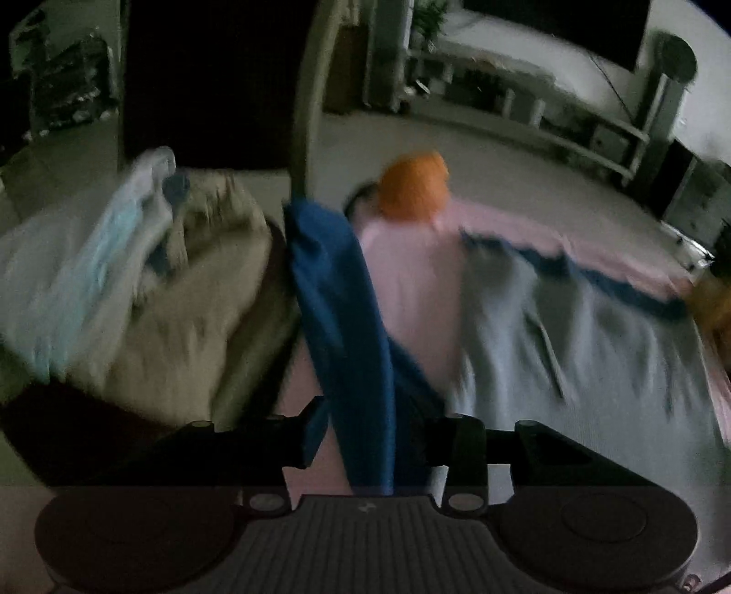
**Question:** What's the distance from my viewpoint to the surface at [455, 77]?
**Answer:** 165.8cm

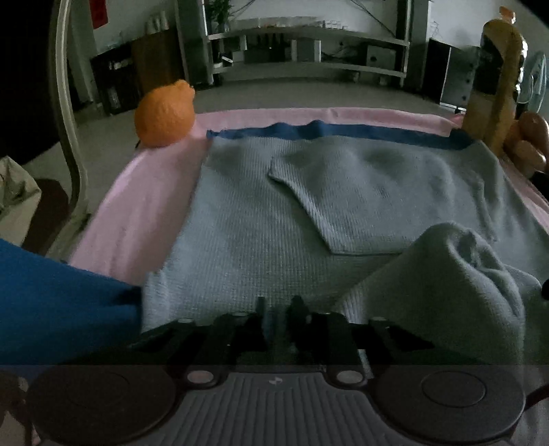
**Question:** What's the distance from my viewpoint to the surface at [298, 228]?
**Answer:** 21.4cm

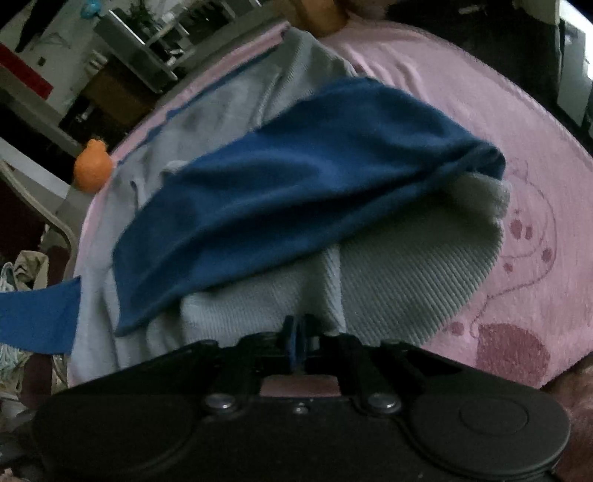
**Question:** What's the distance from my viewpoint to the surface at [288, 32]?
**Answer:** 29.1cm

